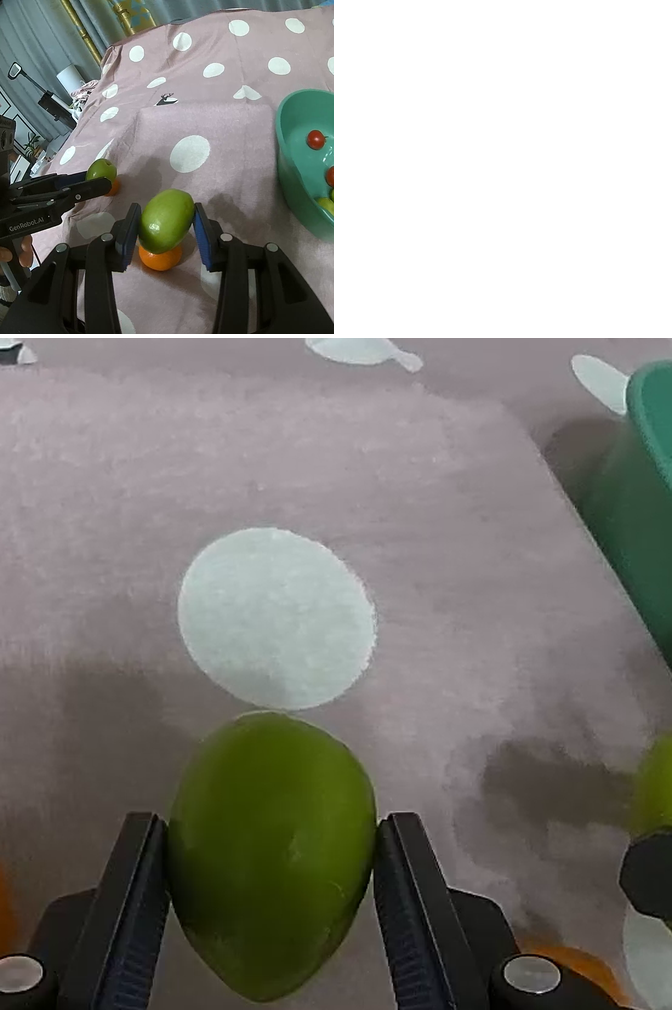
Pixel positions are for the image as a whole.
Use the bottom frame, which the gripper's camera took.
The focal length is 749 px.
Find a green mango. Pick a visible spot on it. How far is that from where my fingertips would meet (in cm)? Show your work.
Where the fingertips would meet: pixel (273, 834), depth ≈ 13.1 cm
Green mango: pixel (273, 856), depth ≈ 10.5 cm
Forward = object depth − fingertip depth = 10.5 − 13.1 = -2.6 cm
Right of the fingertips ≈ 0.0 cm
Down from the fingertips ≈ -0.3 cm
Straight-line distance = √(forward² + right² + down²) = √((-2.6)² + 0.0² + (-0.3)²) = 2.6 cm
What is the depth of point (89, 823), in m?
0.20
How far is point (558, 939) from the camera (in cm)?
20.7
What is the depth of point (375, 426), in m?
0.30
